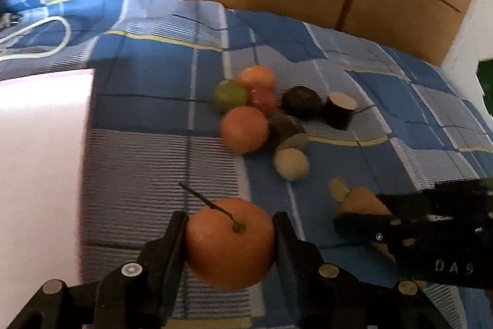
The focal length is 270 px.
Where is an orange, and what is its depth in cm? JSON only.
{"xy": [229, 260], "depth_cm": 9.2}
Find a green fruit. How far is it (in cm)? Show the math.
Location: (229, 93)
Endpoints: (213, 101), (245, 88)
Apparent size = √((245 - 213)² + (101 - 88)²) = 35 px
Real size ≈ 3.1 cm
Distance = focal length × real size / apparent size = 270 × 3.1 / 35 = 23.9 cm
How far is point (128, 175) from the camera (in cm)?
18.9
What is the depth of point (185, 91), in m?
0.271
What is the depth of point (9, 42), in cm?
30.2
